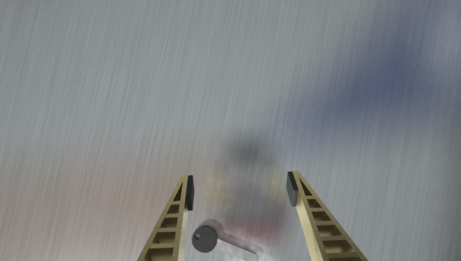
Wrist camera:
Operator: Relative to the gripper, how far over to the left or right is the key at 215,242?
Robot: left by 1.5 cm
Operator: Next target the point at 458,70: what gripper-frame move gets the fingertips there?
Robot: right by 16.7 cm, up by 2.1 cm and forward by 9.3 cm
Operator: For the TCP to reach the point at 195,81, what translation is needed in the TCP frame?
Robot: left by 2.7 cm, up by 1.0 cm and forward by 10.6 cm
Operator: How much should the hand move up or down, in its own frame, to line up with the key at 215,242?
Robot: down by 8.6 cm
Operator: How far laterally do the gripper fingers have to travel to be aligned with the point at 407,19?
Robot: right by 13.4 cm
